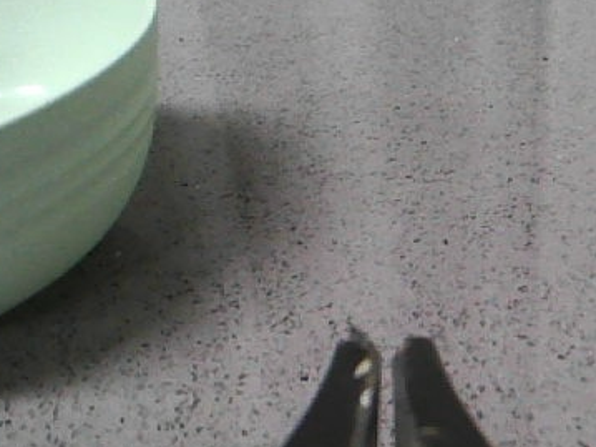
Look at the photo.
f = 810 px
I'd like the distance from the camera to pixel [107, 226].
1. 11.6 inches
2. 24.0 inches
1
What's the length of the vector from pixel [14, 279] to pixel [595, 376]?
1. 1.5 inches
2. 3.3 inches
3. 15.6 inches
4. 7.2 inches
4
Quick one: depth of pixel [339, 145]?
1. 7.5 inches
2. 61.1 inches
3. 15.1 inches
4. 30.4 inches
3
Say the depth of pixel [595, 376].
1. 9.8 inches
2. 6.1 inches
1
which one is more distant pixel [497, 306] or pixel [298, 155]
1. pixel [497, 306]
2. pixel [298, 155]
2
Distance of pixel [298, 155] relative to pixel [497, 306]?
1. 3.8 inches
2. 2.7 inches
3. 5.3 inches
3
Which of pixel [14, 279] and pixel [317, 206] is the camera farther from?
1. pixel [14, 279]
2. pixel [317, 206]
2
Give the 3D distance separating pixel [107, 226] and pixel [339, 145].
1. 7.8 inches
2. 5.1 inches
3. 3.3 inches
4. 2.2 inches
2
